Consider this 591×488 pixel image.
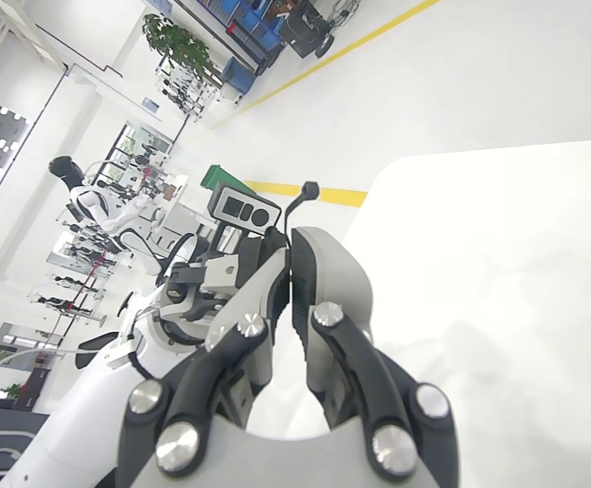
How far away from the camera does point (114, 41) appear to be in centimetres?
575.9

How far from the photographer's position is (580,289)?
0.26 meters

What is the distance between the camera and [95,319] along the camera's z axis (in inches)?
211.14

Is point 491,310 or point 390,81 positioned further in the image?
point 390,81

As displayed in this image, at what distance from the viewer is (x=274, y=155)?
2.87 m

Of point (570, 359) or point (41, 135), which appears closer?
point (570, 359)

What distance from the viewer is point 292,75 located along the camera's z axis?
3588 mm

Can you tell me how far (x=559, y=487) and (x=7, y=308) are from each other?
7.93 meters

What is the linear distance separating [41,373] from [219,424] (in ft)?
23.54

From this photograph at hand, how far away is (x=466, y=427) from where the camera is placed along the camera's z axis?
27.3 centimetres

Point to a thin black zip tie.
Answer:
[311, 190]

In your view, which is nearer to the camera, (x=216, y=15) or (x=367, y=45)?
(x=367, y=45)

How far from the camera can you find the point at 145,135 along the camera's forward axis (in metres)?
6.22

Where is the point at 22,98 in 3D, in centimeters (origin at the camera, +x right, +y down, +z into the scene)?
(-541.7, -287.6, 552.5)

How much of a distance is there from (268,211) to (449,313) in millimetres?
239

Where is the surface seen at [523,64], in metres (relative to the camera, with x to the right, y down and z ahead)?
(0.956, -0.756, 1.229)

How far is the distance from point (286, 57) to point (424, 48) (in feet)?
9.72

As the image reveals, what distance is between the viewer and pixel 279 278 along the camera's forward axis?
0.352ft
